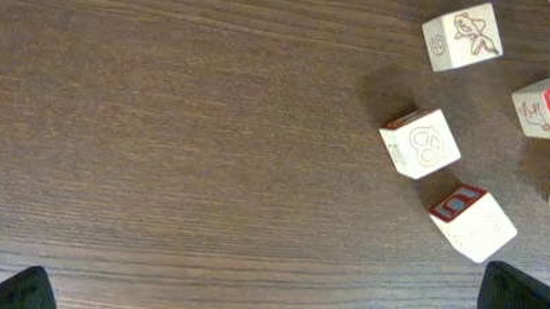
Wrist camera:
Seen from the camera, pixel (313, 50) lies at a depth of 26.7 centimeters.
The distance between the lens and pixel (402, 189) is 27.8 centimeters.
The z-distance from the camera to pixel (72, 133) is 26.2 centimeters.
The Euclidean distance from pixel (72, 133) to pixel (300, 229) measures 15.2 centimeters.
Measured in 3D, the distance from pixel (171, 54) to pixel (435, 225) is 19.8 centimeters.
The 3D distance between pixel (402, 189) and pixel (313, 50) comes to 10.4 centimeters.
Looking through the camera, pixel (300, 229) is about 27.6 centimeters away.
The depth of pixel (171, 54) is 26.2 centimeters.
